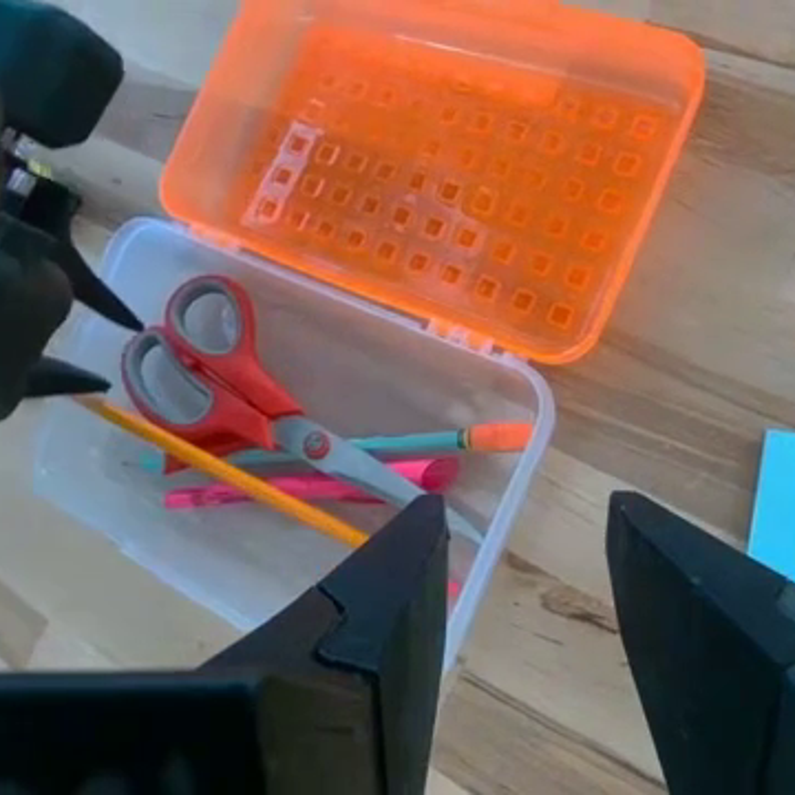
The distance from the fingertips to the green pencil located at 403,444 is 19.2 centimetres.
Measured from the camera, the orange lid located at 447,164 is 32.1 centimetres away.
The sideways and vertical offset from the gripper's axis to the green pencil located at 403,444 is 3.9 centimetres left and 6.6 centimetres down.
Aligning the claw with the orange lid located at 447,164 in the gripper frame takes 2.2 centimetres left and 4.2 centimetres up.
